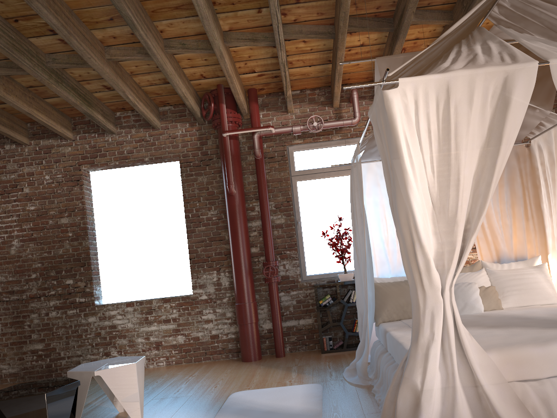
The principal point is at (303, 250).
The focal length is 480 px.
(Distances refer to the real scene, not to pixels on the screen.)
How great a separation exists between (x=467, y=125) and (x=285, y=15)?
104 inches

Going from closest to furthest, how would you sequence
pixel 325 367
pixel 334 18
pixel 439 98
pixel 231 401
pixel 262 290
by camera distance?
pixel 439 98, pixel 231 401, pixel 334 18, pixel 325 367, pixel 262 290

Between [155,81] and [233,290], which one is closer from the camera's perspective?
[155,81]

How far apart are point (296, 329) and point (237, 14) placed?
12.1 feet

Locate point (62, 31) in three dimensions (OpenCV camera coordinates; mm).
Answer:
(-1961, -1787, 3912)

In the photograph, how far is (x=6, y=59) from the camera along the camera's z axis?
473cm

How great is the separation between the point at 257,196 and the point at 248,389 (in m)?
2.63

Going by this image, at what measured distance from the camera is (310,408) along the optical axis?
3.69 metres

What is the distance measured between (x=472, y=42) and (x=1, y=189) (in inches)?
237

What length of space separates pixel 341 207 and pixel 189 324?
8.18 feet

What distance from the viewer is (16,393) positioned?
3.14 metres

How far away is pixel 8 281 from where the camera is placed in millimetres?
6297

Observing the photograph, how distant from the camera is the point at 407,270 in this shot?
110 inches

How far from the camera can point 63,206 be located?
6.30m

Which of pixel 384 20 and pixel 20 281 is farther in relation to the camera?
pixel 20 281

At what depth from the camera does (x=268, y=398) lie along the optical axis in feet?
13.5

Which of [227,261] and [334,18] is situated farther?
[227,261]

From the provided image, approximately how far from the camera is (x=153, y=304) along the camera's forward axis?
6244 millimetres

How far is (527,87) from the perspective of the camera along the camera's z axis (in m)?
2.67

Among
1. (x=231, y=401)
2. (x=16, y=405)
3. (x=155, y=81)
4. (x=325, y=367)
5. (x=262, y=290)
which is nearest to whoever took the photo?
(x=16, y=405)

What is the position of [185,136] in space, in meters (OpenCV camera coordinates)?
(-1.53, -1.49, 6.28)

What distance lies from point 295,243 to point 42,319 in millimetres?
3456

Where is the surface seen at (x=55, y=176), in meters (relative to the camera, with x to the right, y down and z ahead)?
(-3.25, -0.98, 6.32)
